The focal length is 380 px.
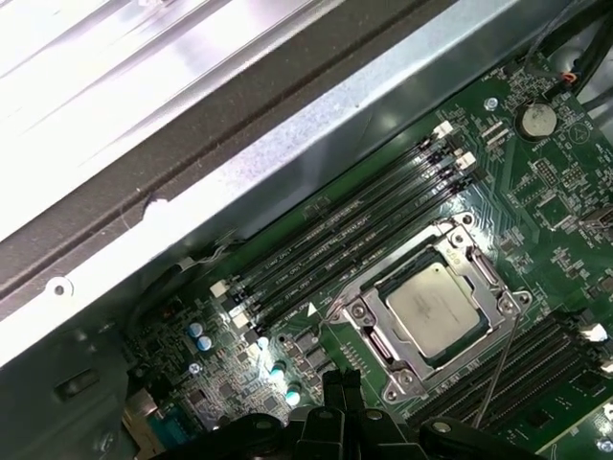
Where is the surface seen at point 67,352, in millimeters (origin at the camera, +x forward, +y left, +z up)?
(140, 88, -43)

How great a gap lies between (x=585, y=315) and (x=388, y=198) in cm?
12.0

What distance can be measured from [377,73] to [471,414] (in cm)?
20.7

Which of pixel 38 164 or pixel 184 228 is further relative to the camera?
pixel 38 164

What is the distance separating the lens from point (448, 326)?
20.8 cm

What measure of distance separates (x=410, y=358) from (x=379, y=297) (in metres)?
0.037

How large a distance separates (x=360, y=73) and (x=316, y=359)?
0.170 m

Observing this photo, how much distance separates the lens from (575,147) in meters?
0.220

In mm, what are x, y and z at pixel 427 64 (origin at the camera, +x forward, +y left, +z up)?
(71, -23, 33)

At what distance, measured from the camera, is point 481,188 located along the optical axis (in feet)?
0.720

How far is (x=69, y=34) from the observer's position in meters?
0.243

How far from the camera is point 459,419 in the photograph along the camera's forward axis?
21.1 centimetres

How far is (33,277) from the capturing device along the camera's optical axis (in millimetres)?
69

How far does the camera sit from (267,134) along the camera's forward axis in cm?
7.0

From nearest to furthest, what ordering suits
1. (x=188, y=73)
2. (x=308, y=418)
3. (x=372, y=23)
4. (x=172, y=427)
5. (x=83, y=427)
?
(x=372, y=23), (x=308, y=418), (x=83, y=427), (x=172, y=427), (x=188, y=73)

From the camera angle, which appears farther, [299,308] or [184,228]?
[299,308]

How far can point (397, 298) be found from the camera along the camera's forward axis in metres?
0.209

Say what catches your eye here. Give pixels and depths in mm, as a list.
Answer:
- motherboard (556, 205): 219 mm
- cpu cover (488, 272): 210 mm
